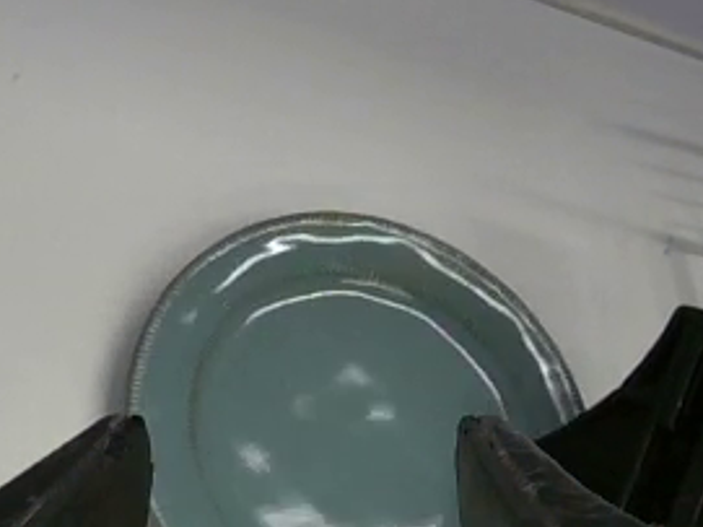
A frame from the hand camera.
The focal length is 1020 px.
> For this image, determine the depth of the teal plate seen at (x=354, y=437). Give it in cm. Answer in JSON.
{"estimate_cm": 44.7}
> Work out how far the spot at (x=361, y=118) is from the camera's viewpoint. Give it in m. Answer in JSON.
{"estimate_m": 0.575}
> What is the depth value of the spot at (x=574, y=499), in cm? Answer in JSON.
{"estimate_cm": 10.5}
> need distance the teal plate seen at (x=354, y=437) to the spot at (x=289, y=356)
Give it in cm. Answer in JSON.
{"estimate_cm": 4.6}
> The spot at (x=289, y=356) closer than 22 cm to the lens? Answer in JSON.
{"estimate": false}
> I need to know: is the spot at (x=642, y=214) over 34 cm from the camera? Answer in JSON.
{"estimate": true}
